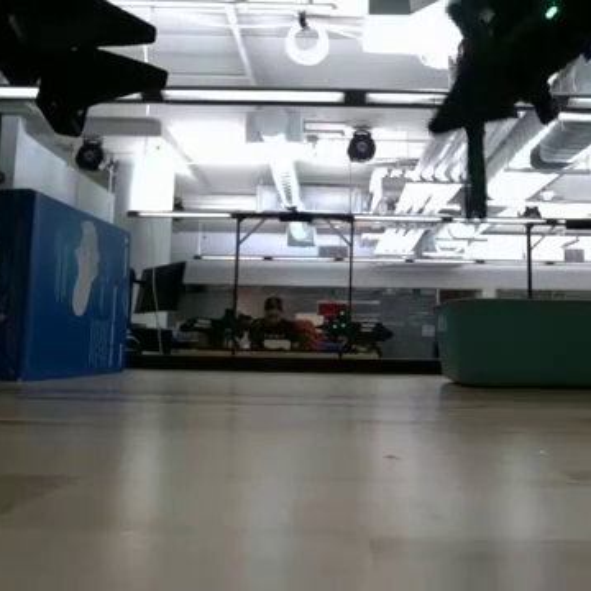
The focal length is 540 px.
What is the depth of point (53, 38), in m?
0.335
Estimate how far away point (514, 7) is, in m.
0.436
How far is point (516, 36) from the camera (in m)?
0.435
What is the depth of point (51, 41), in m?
0.337
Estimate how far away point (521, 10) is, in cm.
43.7
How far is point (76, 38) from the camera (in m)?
0.339
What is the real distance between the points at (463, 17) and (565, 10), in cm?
8.7
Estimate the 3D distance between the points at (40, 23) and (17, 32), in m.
0.030
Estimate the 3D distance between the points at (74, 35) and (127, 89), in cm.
6.8
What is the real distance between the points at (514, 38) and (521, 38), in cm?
0.6
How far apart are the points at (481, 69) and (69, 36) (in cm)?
28.4
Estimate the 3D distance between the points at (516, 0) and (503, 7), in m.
0.014
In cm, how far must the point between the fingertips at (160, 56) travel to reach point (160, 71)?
2.1
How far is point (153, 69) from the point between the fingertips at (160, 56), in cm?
2.3
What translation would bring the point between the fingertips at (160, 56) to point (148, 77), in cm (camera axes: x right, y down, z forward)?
-1.4, 0.8, 1.8
